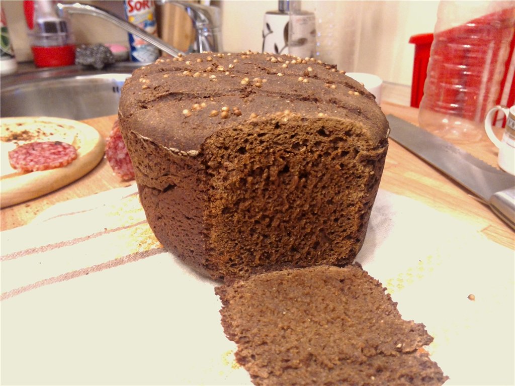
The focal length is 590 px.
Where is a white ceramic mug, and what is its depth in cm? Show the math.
Position in the image: (369, 83)
Opposite edges: (345, 72), (380, 92)
Size in the image = √((380 − 345)² + (92 − 72)²) = 40 px
Real size ≈ 4.0 cm
Distance from the camera = focal length × real size / size in the image = 590 × 4.0 / 40 = 59.0 cm
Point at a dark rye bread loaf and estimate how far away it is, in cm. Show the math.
Position in the image: (254, 159)
Opposite edges: (120, 124), (376, 192)
Size in the image = √((376 − 120)² + (192 − 124)²) = 265 px
Real size ≈ 18.0 cm
Distance from the camera = focal length × real size / size in the image = 590 × 18.0 / 265 = 40.1 cm
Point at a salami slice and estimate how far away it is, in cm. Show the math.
Position in the image: (41, 156)
Opposite edges: (8, 159), (76, 152)
Size in the image = √((76 − 8)² + (159 − 152)²) = 68 px
Real size ≈ 6.0 cm
Distance from the camera = focal length × real size / size in the image = 590 × 6.0 / 68 = 52.1 cm
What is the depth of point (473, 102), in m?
0.585
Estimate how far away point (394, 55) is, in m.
0.650
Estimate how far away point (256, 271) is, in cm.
42.5
